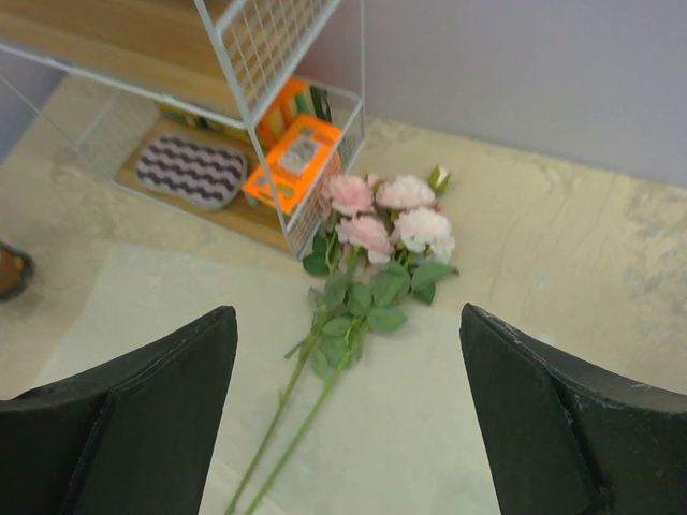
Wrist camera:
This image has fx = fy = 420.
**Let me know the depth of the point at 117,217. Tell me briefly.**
It's roughly 22.4in from the lens.

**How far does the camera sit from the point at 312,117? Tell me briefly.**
Depth: 21.0in.

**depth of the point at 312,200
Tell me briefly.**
Around 19.7in.

